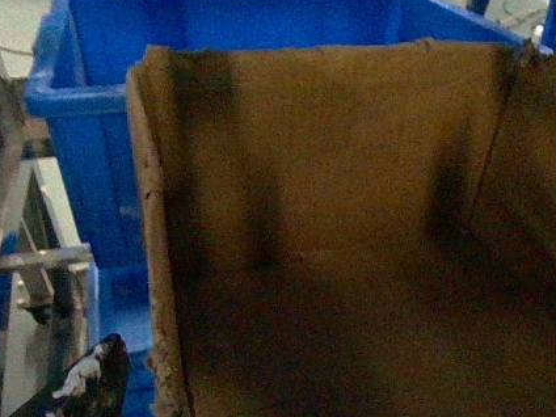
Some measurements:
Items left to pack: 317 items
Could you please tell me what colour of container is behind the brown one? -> A blue container is behind the brown one.
Any idea how far pixel (460, 72) is from the open box located at (346, 299)? Roughly is fine. -> Around 209 millimeters.
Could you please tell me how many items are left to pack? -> There are 317 items left to pack.
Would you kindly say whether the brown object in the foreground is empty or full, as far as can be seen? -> It looks empty
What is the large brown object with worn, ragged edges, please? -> A cardboard box
